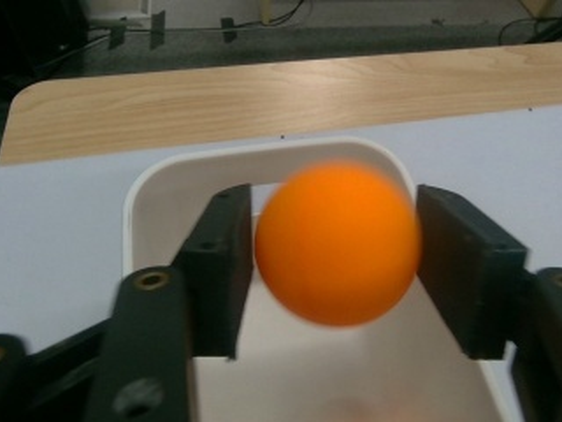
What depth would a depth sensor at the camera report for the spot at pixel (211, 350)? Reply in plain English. Approximately 8.0 centimetres.
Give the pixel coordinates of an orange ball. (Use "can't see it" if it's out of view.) (336, 240)
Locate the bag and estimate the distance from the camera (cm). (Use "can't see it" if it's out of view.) can't see it
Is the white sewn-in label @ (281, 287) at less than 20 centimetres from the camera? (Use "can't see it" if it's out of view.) can't see it
